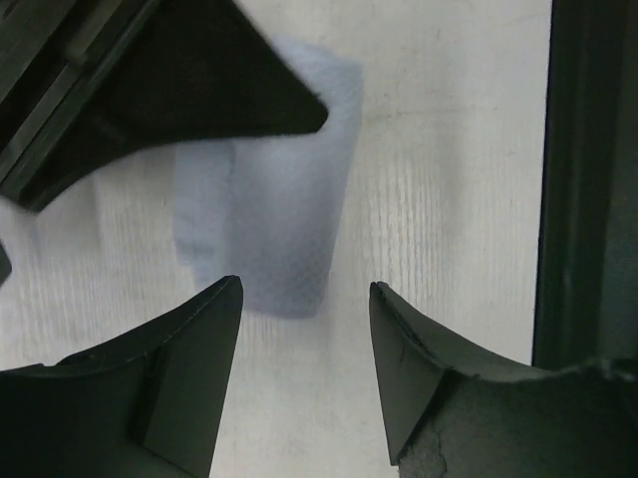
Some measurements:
### what is distance of the surface at x=376, y=102 to the camera
Use m. Answer in a sentence.
The camera sees the surface at x=376, y=102 at a depth of 0.210 metres.

### Give the depth of the surface at x=340, y=39 relative to the camera. Use m. Answer in a sentence.
The distance from the camera to the surface at x=340, y=39 is 0.205 metres.

### How far does the surface at x=317, y=229 lie from the point of view of this shot (m)? Answer in a sentence.
In this image, the depth of the surface at x=317, y=229 is roughly 0.211 metres.

### I'd like the distance from the camera to the surface at x=167, y=262. Use m. Answer in a sentence.
From where the picture was taken, the surface at x=167, y=262 is about 0.217 metres away.

### the depth at the surface at x=570, y=55 (m)? Answer in a sentence.
Seen from the camera, the surface at x=570, y=55 lies at a depth of 0.209 metres.

### I want to know how far the surface at x=408, y=335 is from the camera. Use m. Answer in a sentence.
Measured from the camera, the surface at x=408, y=335 is 0.090 metres away.

### depth of the surface at x=489, y=284
Use m. Answer in a sentence.
The depth at the surface at x=489, y=284 is 0.224 metres.

### Give an estimate of the distance between the surface at x=408, y=335 and the surface at x=167, y=262. Use m. Answer in a sentence.
Between the surface at x=408, y=335 and the surface at x=167, y=262, the distance is 0.165 metres.

